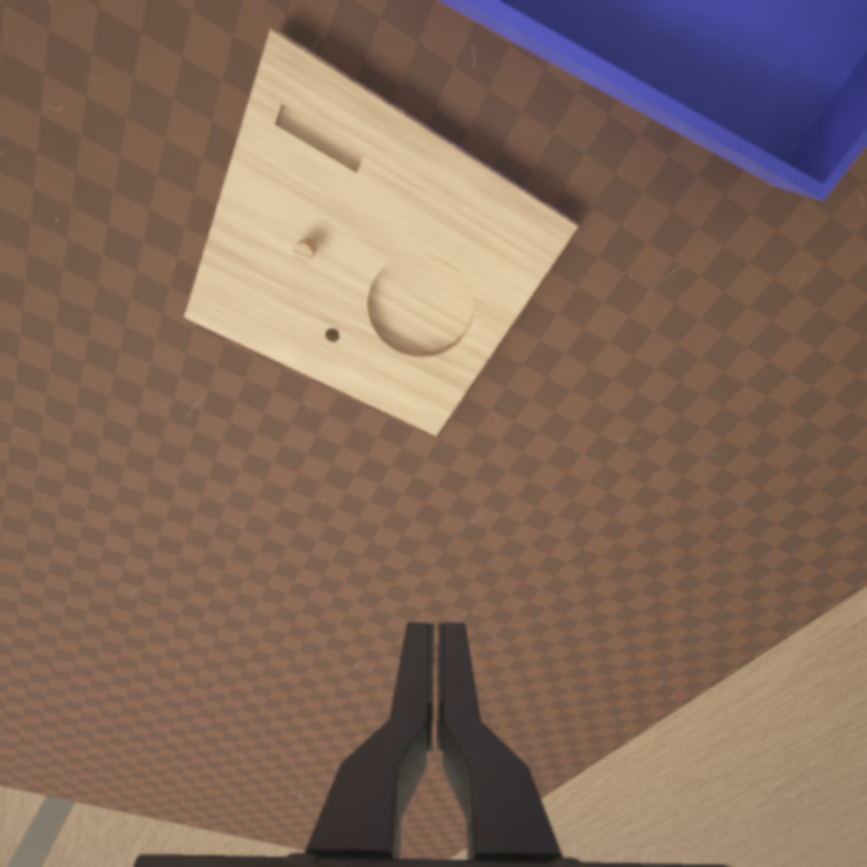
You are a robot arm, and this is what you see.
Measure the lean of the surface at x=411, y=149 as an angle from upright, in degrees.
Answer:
Roughly 90 degrees.
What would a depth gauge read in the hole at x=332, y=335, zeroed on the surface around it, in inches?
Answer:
Roughly 0.3 inches.
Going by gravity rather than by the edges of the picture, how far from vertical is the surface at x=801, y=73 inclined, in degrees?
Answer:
Roughly 90 degrees.
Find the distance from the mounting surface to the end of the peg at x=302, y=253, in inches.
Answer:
Roughly 0.4 inches.
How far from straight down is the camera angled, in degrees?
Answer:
Roughly 34 degrees.
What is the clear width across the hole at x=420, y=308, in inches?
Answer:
Roughly 1.8 inches.
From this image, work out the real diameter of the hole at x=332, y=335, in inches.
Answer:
Roughly 0.3 inches.
